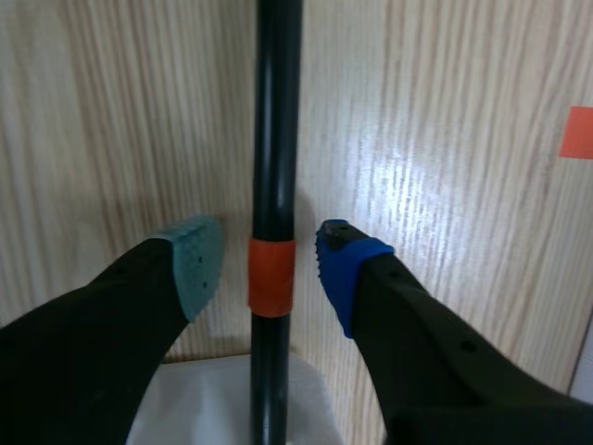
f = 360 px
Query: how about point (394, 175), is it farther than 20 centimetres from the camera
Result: no
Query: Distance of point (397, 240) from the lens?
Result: Depth: 13.4 centimetres.
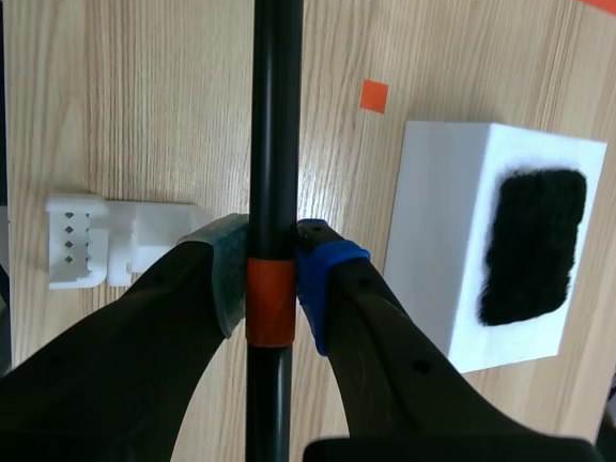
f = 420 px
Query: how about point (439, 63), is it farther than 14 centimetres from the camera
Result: yes
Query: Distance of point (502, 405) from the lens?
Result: Depth: 41.6 centimetres.
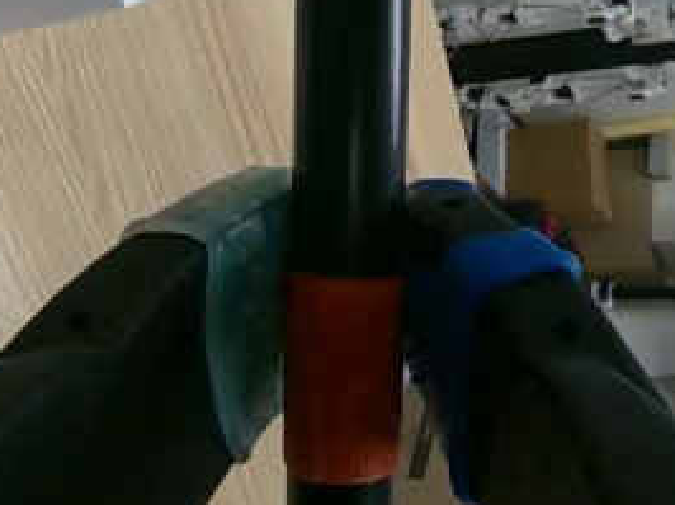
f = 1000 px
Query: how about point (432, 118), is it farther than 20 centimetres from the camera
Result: yes
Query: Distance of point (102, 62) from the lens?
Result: Depth: 37.0 centimetres.
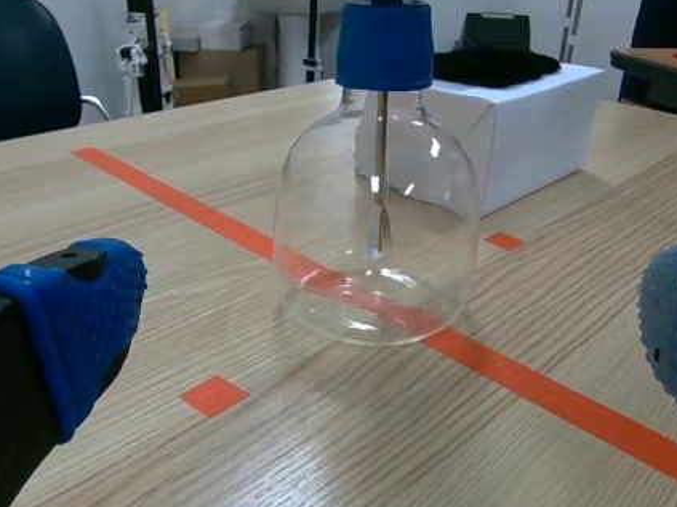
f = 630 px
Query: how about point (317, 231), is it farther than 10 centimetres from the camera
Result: yes
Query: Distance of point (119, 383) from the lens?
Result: Depth: 25.3 centimetres.
